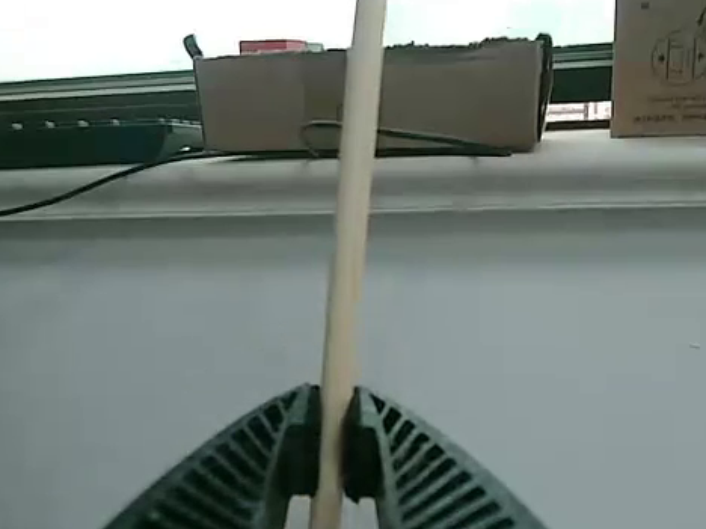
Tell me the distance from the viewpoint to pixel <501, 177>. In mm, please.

341 millimetres or so.

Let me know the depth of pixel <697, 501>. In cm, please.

About 39.2 centimetres from the camera.

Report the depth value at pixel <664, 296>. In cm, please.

37.0 centimetres.

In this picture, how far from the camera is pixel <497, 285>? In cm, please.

It's about 38.7 centimetres away.

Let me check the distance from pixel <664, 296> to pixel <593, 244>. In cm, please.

roughly 4.8 centimetres

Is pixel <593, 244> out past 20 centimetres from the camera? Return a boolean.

True

